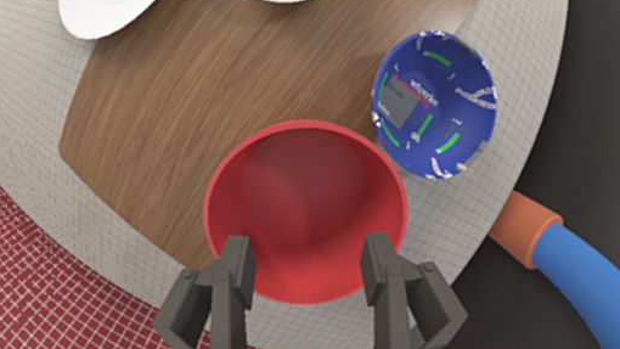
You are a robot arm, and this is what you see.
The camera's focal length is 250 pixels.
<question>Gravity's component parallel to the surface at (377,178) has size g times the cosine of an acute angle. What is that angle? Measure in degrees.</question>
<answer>8</answer>
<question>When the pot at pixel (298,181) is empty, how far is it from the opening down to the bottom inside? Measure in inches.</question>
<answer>2.6</answer>
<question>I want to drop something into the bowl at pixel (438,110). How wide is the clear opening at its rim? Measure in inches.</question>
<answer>4.1</answer>
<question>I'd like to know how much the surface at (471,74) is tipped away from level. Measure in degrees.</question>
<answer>65</answer>
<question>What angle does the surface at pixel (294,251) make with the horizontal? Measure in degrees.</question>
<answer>78</answer>
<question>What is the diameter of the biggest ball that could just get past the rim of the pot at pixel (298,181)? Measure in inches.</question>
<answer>4.8</answer>
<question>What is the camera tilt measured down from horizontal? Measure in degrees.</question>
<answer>73</answer>
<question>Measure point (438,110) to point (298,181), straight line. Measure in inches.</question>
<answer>5.5</answer>
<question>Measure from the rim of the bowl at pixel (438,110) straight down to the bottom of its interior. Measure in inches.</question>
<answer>1.6</answer>
